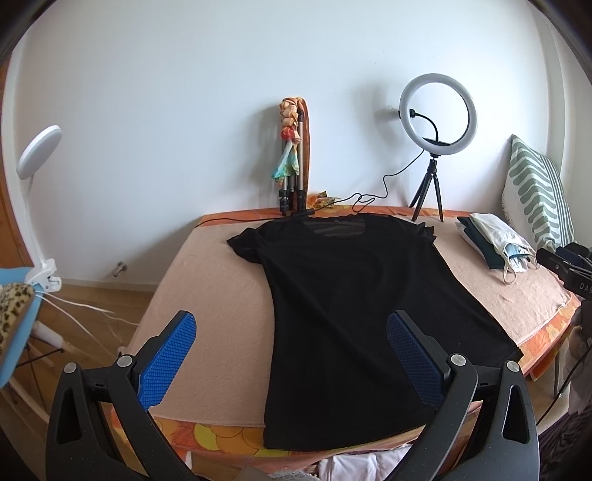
Which is nearer to the camera, would you say: the spot at pixel (348, 198) or the spot at pixel (300, 92)?
A) the spot at pixel (300, 92) B) the spot at pixel (348, 198)
A

What's the range from the camera to the spot at pixel (374, 412)?
A) 18.9 centimetres B) 31.2 centimetres C) 51.5 centimetres
A

Which is nearest the camera out of the spot at pixel (279, 353) and the spot at pixel (110, 261)?
A) the spot at pixel (110, 261) B) the spot at pixel (279, 353)
B

